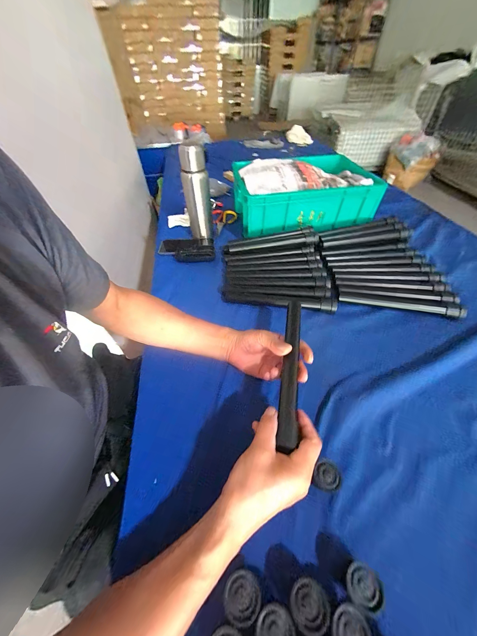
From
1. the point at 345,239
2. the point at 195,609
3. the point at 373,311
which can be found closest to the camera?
the point at 195,609

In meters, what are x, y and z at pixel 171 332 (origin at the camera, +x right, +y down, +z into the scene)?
(-0.121, 0.026, 0.406)

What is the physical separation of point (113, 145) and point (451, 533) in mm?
1802

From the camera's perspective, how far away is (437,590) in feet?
0.799

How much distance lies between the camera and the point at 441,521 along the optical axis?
0.923ft

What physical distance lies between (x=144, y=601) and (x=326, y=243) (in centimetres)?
70.8

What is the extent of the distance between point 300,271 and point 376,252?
0.231 metres

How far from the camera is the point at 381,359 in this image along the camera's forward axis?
16.35 inches

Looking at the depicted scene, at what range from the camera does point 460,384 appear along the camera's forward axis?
1.238 feet

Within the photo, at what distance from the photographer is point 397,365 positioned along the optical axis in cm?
40.2

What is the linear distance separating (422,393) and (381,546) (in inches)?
8.80

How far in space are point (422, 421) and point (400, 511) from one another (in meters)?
0.132

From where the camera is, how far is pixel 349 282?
0.549 metres

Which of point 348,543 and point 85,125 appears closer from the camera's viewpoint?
point 348,543

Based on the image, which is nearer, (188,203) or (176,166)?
(188,203)

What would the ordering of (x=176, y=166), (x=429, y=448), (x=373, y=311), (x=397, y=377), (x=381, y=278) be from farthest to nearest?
1. (x=176, y=166)
2. (x=381, y=278)
3. (x=373, y=311)
4. (x=397, y=377)
5. (x=429, y=448)

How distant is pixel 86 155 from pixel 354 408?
1.685 meters

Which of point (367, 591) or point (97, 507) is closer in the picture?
point (367, 591)

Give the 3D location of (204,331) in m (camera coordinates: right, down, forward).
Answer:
(-0.062, 0.025, 0.408)

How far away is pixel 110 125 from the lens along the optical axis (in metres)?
1.158

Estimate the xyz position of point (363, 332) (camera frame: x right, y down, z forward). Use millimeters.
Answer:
(255, 29, 459)

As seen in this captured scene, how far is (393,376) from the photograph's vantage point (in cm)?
39.1

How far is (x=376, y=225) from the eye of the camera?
65.2cm
